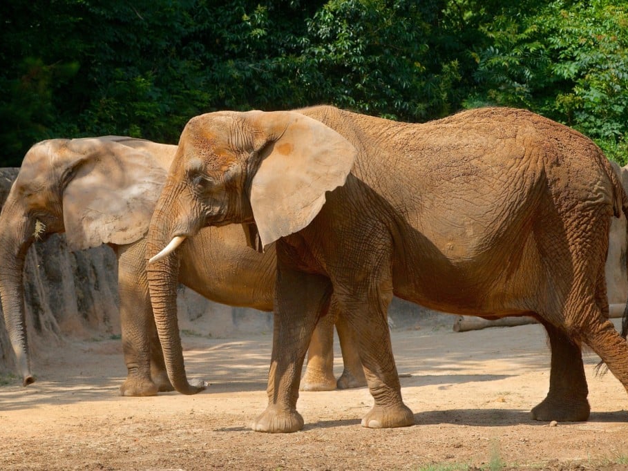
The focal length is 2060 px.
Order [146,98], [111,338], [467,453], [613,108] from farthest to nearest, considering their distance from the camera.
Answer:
[613,108] > [146,98] > [111,338] > [467,453]

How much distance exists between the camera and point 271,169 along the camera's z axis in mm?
13186

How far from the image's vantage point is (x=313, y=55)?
41.0 meters

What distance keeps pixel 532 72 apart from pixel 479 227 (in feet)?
111

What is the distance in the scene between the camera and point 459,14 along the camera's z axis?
4955 cm

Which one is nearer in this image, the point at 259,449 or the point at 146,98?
the point at 259,449

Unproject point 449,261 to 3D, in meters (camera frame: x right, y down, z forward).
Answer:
(0.88, 0.17, 13.41)

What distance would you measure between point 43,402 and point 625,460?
775 cm

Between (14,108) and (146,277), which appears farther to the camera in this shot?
(14,108)

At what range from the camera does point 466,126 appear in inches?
545

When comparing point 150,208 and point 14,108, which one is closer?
point 150,208

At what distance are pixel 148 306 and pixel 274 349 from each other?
489 centimetres

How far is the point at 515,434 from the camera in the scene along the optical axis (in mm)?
13303

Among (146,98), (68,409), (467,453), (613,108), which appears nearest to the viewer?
(467,453)

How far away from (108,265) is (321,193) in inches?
681

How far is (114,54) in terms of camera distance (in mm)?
37983

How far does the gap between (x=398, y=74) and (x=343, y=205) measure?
94.6 feet

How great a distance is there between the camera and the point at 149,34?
3911cm

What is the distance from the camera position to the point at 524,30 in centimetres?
4734

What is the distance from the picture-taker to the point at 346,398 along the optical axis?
17.6m

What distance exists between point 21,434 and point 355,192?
3.12 metres

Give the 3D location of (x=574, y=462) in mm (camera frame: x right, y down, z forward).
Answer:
(1428, 1244, 11296)

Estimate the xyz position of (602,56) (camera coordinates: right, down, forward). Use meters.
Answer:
(6.27, -3.88, 44.81)
